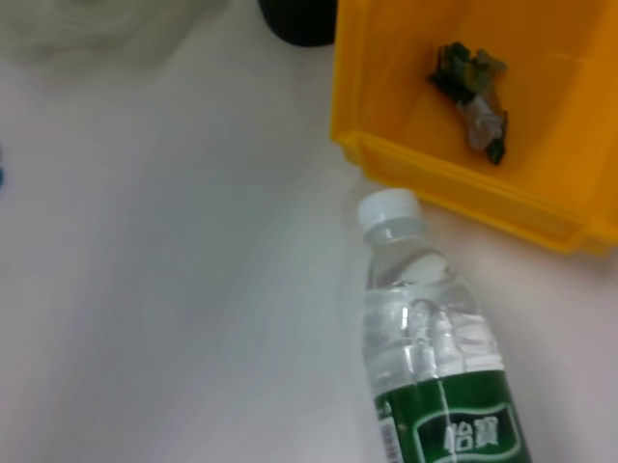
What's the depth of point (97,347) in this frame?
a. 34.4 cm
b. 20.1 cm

a

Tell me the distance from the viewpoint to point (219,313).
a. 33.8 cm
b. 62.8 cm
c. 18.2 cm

a

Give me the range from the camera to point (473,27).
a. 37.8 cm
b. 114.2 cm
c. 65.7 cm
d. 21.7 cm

a

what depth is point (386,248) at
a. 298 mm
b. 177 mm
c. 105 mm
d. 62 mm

a

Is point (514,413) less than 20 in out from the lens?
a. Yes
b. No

a

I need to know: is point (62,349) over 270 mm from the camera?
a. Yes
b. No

a

